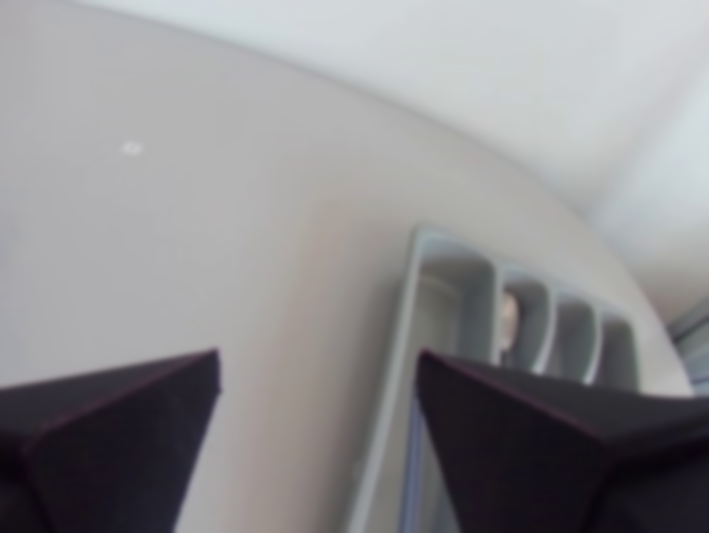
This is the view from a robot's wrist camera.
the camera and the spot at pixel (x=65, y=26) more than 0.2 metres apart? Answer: yes
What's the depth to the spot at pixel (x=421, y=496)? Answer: 0.312 metres
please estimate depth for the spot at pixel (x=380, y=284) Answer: 0.419 metres
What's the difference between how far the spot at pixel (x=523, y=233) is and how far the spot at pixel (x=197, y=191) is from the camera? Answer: 0.133 metres
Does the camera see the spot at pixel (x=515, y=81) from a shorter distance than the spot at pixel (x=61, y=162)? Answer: no
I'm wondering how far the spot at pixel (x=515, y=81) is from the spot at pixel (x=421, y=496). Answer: 0.529 metres
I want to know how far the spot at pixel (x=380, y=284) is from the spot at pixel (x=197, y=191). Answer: 0.197 metres
